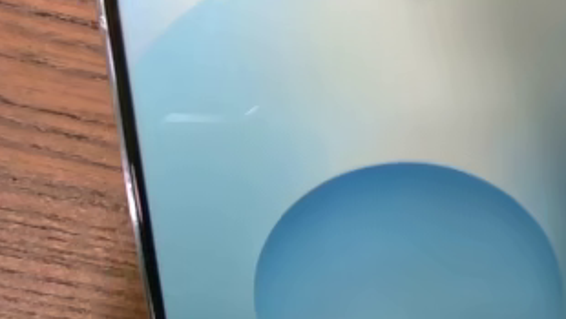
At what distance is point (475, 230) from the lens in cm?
7.4

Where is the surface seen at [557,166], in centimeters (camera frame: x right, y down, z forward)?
(3.5, 0.1, 7.0)

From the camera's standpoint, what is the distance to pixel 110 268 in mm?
93

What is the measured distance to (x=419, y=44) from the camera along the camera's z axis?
0.231 feet

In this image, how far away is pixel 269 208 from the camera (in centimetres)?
7.9

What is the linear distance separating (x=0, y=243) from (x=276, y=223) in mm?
43

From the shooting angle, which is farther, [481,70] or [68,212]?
[68,212]

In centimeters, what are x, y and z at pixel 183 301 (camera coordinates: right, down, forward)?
(-1.4, 2.1, 8.8)

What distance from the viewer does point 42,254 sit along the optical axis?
94 millimetres

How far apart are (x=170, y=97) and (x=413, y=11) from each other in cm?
3.2

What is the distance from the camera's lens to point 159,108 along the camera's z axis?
0.08 metres

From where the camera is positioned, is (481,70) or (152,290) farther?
(152,290)

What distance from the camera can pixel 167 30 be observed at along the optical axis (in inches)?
3.04

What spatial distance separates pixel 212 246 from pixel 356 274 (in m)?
0.02

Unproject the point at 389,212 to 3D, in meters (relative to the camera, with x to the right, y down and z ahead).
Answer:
(0.014, 0.007, 0.075)

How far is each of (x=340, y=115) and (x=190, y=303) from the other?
0.04 meters

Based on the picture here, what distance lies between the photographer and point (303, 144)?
76 mm

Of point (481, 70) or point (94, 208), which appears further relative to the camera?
point (94, 208)

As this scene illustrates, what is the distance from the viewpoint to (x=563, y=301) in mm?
75

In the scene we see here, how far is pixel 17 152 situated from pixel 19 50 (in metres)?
0.01

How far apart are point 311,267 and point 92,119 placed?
1.38 inches
